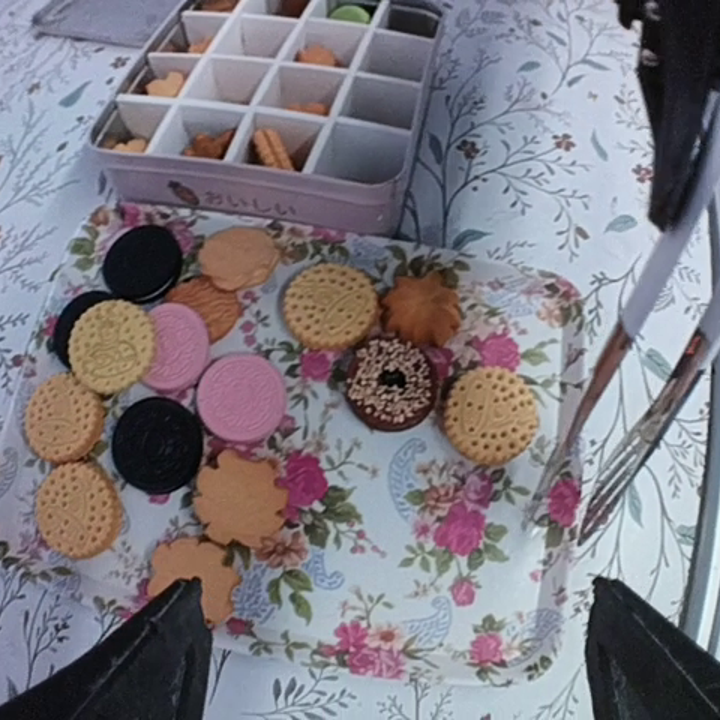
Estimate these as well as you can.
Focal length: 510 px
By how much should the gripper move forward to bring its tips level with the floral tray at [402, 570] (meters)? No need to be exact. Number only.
0.10
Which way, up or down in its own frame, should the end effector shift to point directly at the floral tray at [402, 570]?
down
